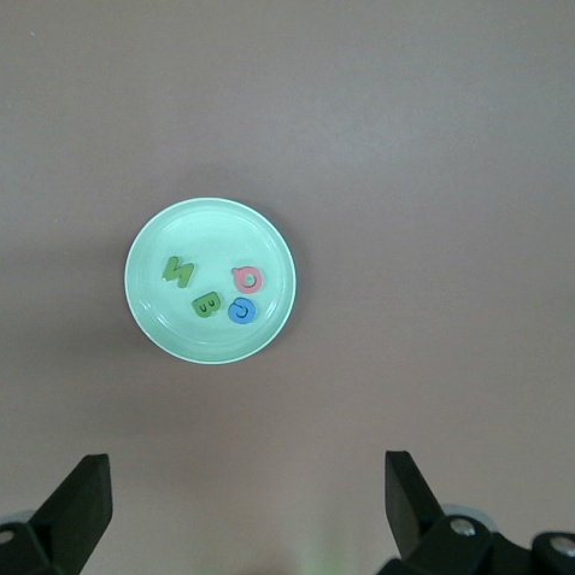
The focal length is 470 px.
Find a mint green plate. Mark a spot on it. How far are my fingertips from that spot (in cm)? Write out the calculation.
Where the fingertips would meet: pixel (247, 461), depth ≈ 16.4 cm
Mint green plate: pixel (207, 312), depth ≈ 56.6 cm
Ahead = object depth - fingertip depth = 56.6 - 16.4 = 40.2 cm
Right of the fingertips ≈ -7.5 cm
Down from the fingertips ≈ -3.4 cm
Distance = √(ahead² + right² + down²) = √(40.2² + (-7.5)² + (-3.4)²) = 41.0 cm
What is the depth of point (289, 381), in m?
0.599
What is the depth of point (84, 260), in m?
0.557
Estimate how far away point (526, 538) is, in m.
0.664
